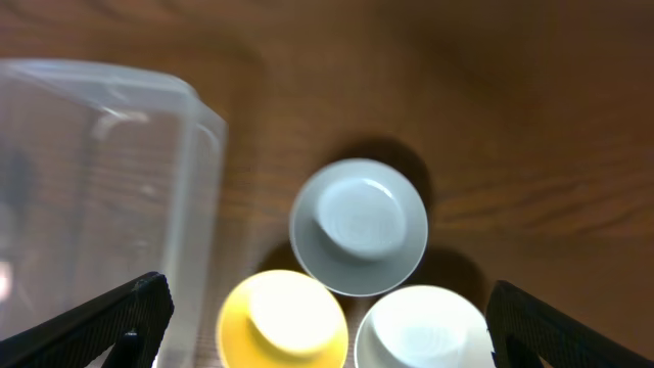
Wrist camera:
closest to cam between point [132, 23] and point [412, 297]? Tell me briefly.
The closer one is point [412, 297].
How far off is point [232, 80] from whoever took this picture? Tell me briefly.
36 centimeters, roughly.
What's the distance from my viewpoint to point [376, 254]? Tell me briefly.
The camera is 33 centimeters from point [376, 254].
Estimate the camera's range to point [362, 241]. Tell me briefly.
34 centimeters from the camera.
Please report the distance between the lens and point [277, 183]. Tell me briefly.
Roughly 35 centimeters.
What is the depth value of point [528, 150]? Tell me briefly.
Estimated at 33 centimeters.
